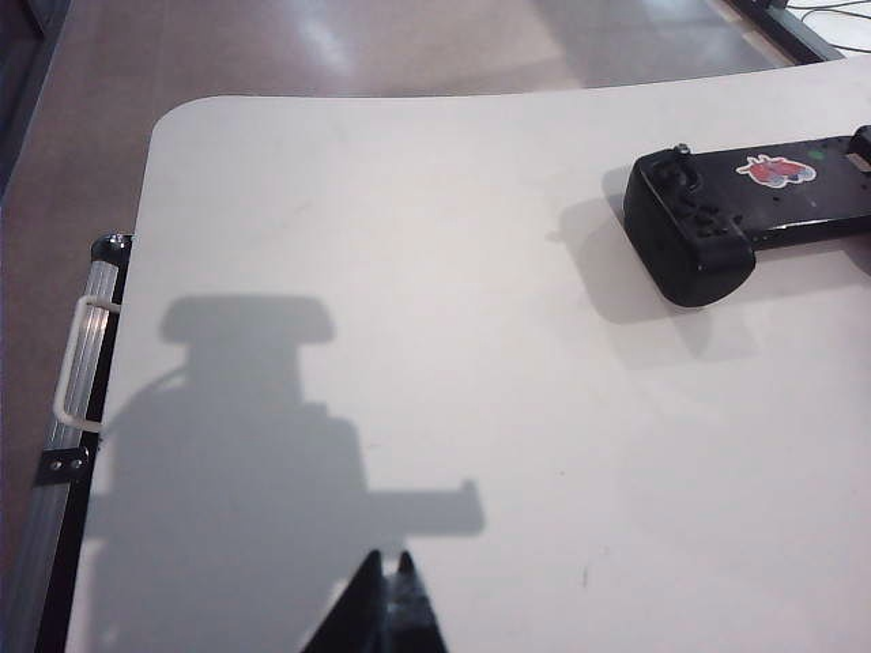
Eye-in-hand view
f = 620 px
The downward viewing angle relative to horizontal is 51°.
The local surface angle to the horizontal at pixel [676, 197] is 7°.
